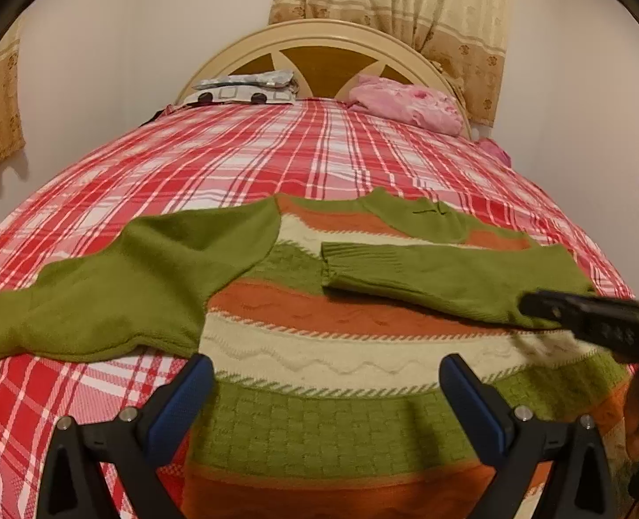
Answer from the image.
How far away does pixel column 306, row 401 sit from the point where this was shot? 12.7 cm
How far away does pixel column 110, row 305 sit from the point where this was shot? 15.3 cm
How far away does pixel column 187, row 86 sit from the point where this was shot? 132.9 cm
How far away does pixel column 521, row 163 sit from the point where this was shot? 157.0 cm
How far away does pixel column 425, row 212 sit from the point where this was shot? 32.0 cm
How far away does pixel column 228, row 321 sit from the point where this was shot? 14.7 cm
